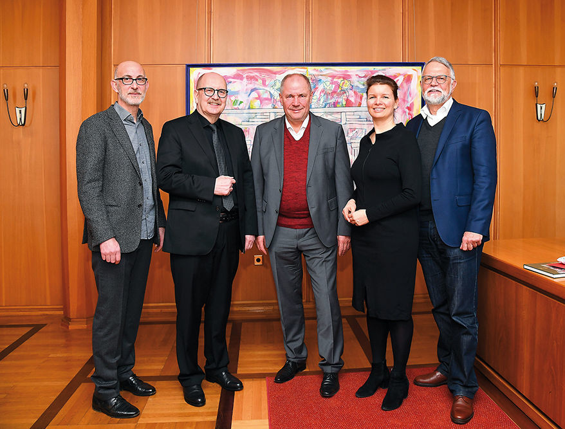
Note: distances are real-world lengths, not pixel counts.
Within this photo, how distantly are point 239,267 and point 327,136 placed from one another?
6.06 ft

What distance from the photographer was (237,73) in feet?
12.4

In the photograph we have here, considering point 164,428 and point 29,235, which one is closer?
point 164,428

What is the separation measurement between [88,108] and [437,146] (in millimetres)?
2798

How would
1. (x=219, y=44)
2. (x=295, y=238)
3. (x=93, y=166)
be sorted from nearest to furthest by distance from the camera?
1. (x=93, y=166)
2. (x=295, y=238)
3. (x=219, y=44)

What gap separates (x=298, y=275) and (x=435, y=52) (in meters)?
2.56

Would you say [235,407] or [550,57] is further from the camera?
[550,57]

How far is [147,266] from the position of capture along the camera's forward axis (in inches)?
97.3

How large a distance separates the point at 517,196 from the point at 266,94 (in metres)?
2.50

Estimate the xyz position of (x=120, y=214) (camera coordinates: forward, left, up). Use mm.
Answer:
(2230, 839, 0)

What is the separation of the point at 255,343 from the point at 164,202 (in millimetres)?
1484

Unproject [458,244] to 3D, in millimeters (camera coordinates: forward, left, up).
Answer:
(2246, -918, -158)

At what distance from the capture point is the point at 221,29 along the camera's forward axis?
3787mm

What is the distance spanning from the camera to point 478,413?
224 centimetres

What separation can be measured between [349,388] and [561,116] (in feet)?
10.8

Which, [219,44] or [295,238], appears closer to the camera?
[295,238]

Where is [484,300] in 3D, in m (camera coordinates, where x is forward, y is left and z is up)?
(2.59, -1.21, -0.52)

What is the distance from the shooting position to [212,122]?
246cm

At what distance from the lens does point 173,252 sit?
233 cm

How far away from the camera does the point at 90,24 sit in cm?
356

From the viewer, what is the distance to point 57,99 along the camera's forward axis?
152 inches

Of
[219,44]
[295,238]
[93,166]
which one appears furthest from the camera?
[219,44]

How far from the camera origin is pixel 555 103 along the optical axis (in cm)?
399
